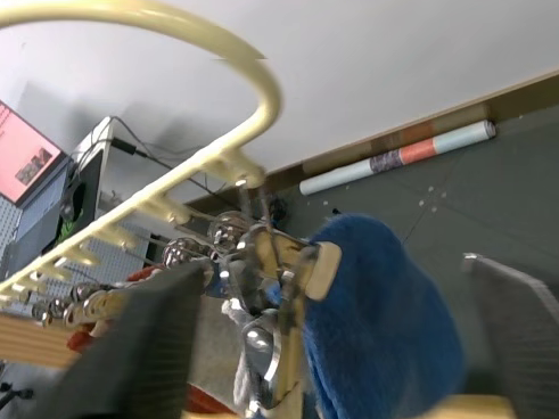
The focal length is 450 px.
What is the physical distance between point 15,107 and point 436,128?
124.9cm

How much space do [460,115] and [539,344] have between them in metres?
1.172

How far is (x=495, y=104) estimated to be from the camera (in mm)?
1073

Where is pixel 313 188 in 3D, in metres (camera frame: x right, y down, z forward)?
(0.114, -0.067, 1.453)

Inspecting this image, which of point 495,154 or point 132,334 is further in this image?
point 495,154

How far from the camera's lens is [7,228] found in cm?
156.9

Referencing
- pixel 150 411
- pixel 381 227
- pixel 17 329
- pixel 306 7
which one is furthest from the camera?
pixel 306 7

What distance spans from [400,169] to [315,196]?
0.308m

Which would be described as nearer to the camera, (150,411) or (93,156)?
(150,411)

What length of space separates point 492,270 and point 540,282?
13 millimetres

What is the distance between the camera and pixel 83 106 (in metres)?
1.342

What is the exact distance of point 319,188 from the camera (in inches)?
56.89

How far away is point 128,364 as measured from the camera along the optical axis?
0.230 feet

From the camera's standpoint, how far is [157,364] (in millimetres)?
77

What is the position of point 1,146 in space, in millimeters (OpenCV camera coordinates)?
(-788, -179, 1304)

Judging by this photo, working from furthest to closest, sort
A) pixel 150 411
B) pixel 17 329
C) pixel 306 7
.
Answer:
pixel 306 7, pixel 17 329, pixel 150 411

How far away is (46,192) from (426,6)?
112.7 cm

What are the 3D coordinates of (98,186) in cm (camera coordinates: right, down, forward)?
(-41.9, -5.3, 105.8)

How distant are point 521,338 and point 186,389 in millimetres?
65

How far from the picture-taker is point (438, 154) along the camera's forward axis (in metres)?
1.201

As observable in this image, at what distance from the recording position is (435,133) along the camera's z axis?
1.221 metres

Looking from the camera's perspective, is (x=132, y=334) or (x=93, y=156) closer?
(x=132, y=334)

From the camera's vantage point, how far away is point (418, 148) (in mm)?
1224
